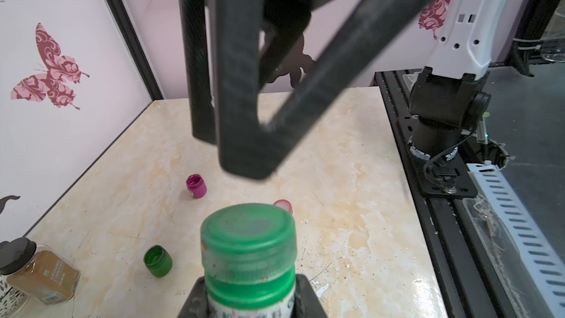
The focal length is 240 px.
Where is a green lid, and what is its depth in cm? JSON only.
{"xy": [248, 231], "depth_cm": 7.9}
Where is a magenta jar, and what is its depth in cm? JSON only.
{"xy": [196, 185], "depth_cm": 45.1}
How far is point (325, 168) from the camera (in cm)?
46.1
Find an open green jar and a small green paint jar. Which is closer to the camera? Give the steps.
Open green jar: pixel (157, 261), depth ≈ 34.7 cm
Small green paint jar: pixel (248, 315), depth ≈ 7.4 cm
Comparison: 7.4 < 34.7
Closer: small green paint jar
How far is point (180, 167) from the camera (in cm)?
55.1
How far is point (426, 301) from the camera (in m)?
0.279
